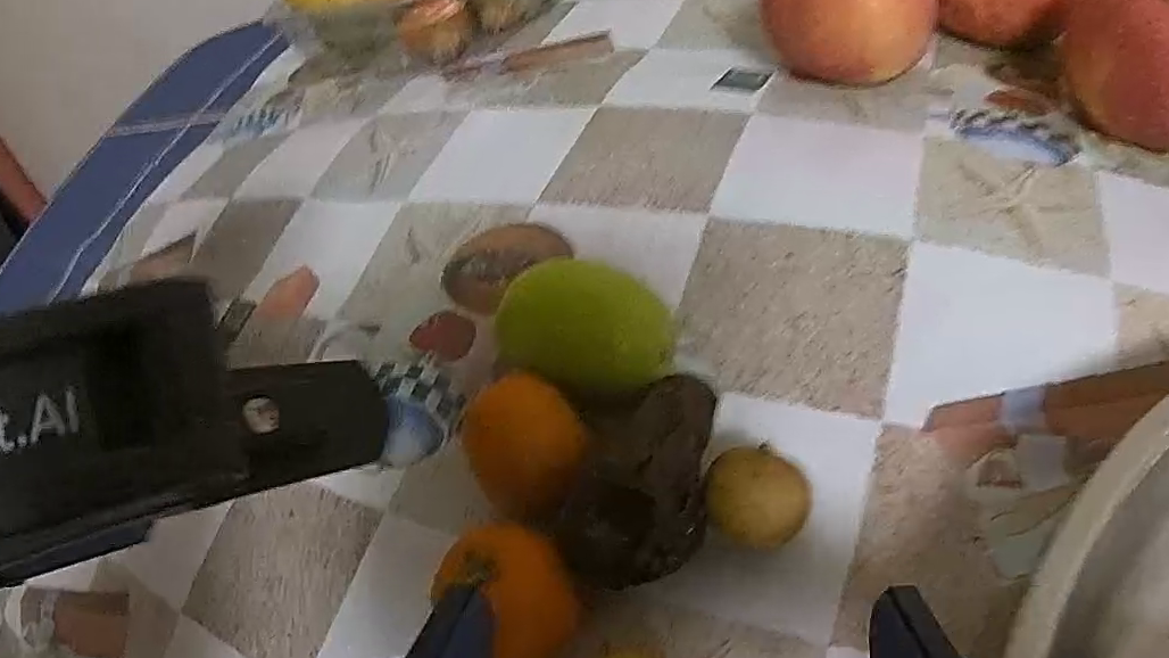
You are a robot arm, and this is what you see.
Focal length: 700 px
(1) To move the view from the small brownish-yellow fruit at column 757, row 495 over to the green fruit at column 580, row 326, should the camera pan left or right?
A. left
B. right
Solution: A. left
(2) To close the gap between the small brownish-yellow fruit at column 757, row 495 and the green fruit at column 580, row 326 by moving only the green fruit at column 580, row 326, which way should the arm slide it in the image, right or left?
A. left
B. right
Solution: B. right
